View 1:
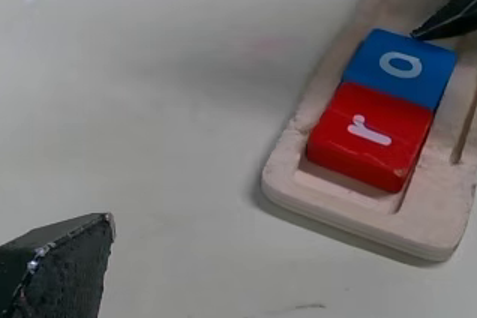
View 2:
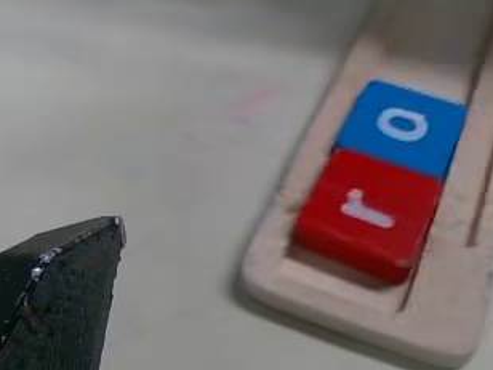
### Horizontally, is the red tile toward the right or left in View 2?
right

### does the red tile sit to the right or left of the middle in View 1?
right

